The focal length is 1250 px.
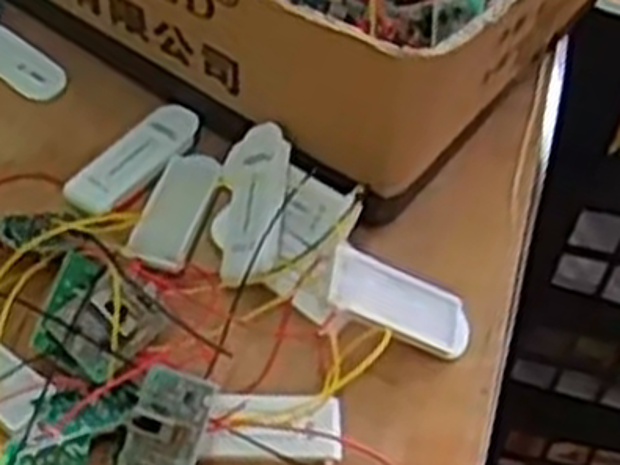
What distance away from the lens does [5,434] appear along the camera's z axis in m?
0.381

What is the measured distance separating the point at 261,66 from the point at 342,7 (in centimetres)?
5.5

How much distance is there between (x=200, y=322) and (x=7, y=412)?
0.068 meters

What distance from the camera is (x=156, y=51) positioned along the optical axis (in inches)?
17.81

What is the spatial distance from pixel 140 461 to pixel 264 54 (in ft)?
0.451

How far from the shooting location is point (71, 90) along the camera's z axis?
1.558 feet

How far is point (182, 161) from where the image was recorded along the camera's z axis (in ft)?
1.495

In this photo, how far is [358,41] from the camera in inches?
15.05

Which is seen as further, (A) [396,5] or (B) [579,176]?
(B) [579,176]

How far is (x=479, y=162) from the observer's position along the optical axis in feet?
1.560

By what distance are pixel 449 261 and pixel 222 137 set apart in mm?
93

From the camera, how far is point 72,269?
0.406 metres

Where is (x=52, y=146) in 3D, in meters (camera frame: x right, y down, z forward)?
(-0.096, -0.032, 0.459)

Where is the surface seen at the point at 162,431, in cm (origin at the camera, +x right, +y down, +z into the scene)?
(-4.3, 5.7, 36.2)

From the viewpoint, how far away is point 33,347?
0.395 m

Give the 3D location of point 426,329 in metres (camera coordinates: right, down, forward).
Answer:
(0.036, 0.031, 0.412)

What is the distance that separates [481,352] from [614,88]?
0.333 meters

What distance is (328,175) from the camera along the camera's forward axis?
43.3cm

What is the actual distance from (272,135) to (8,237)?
0.097 meters
